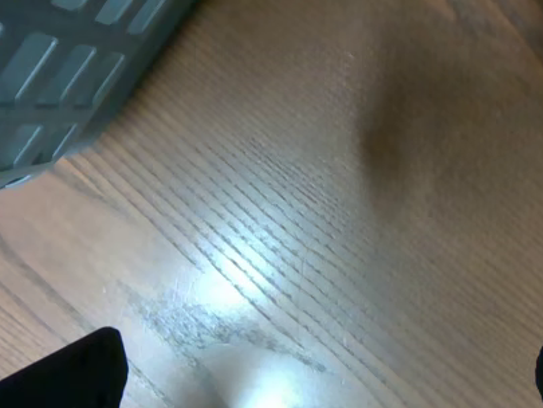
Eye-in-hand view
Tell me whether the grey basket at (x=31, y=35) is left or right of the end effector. left
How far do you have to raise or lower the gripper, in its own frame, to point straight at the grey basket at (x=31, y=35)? 6.1 centimetres up
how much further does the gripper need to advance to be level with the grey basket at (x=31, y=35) about 6.3 centimetres
